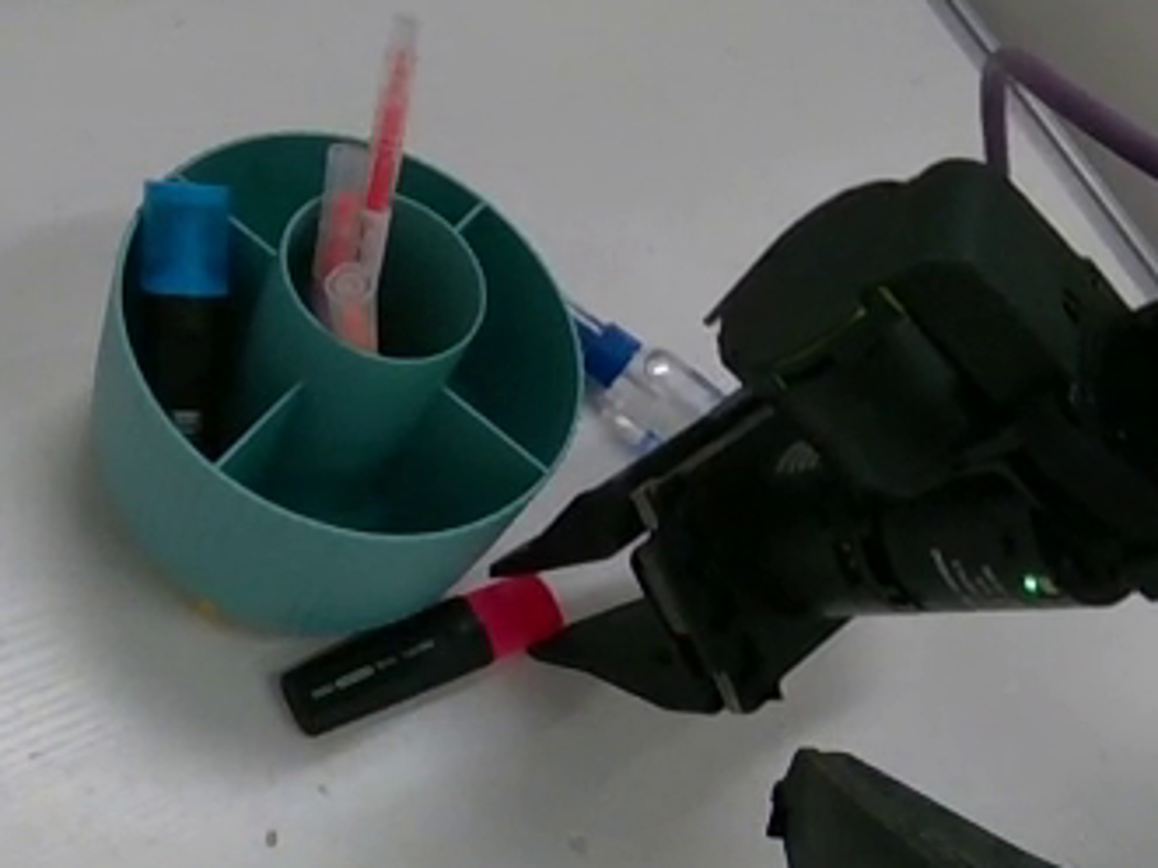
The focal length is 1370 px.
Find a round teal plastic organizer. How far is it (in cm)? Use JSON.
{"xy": [372, 474], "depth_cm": 44.2}
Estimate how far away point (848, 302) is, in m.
0.31
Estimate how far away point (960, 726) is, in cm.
55.4
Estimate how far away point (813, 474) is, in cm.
39.3
